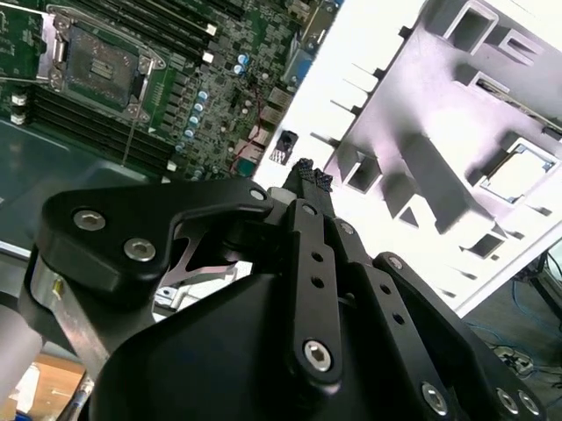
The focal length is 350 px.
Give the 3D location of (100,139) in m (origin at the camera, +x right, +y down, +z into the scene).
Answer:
(-0.181, -0.070, 0.350)

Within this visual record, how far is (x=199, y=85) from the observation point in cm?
31.8

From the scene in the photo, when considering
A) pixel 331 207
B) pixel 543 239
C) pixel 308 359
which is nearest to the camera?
pixel 308 359

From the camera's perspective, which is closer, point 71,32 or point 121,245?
point 121,245

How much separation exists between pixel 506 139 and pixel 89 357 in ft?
1.302

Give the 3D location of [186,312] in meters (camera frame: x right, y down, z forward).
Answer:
(-0.018, 0.021, 0.069)

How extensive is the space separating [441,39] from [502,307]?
176.2 centimetres

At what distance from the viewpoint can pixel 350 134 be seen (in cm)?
35.5

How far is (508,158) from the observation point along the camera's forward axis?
0.345m

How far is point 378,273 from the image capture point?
0.329 ft

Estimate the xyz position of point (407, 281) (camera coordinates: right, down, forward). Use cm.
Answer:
(4.0, 2.3, 10.9)

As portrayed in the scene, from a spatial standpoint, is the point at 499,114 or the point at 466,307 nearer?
the point at 499,114

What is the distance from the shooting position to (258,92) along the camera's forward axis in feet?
1.043

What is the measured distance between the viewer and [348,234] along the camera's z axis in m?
0.123

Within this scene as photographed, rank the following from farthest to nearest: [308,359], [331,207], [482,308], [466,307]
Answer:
[482,308] > [466,307] > [331,207] > [308,359]

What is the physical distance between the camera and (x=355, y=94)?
337mm

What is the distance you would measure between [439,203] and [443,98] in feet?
0.399

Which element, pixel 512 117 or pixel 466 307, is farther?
pixel 466 307

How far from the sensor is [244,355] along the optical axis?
2.56 inches

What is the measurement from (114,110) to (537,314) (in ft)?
6.692

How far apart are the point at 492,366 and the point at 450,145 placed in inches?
12.37

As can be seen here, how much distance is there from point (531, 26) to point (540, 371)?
2314 millimetres

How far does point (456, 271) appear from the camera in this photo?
0.460m
